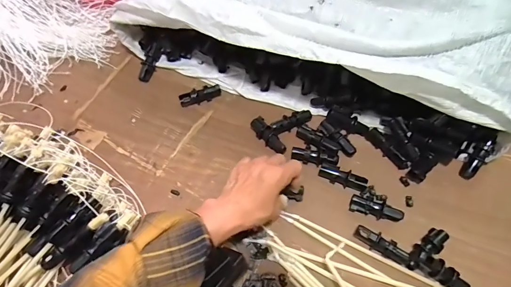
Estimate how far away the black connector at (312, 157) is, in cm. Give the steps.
Opposite edges: (291, 153), (338, 162)
True size: about 6.9 cm
Size in pixels = sqrt((338 - 291)^2 + (162 - 153)^2) = 48 px
Focal length: about 320 px
Depth = focal length * true size / size in pixels = 320 * 6.9 / 48 = 46.0 cm
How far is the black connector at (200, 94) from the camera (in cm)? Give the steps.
Opposite edges: (180, 101), (221, 89)
True size: about 6.9 cm
Size in pixels = sqrt((221 - 180)^2 + (101 - 89)^2) = 43 px
Depth = focal length * true size / size in pixels = 320 * 6.9 / 43 = 51.3 cm
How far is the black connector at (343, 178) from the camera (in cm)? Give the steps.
Opposite edges: (318, 171), (367, 185)
True size: about 7.2 cm
Size in pixels = sqrt((367 - 318)^2 + (185 - 171)^2) = 51 px
Depth = focal length * true size / size in pixels = 320 * 7.2 / 51 = 45.2 cm
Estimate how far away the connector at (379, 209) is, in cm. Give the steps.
Opposite edges: (349, 202), (404, 216)
True size: about 7.5 cm
Size in pixels = sqrt((404 - 349)^2 + (216 - 202)^2) = 57 px
Depth = focal length * true size / size in pixels = 320 * 7.5 / 57 = 42.1 cm
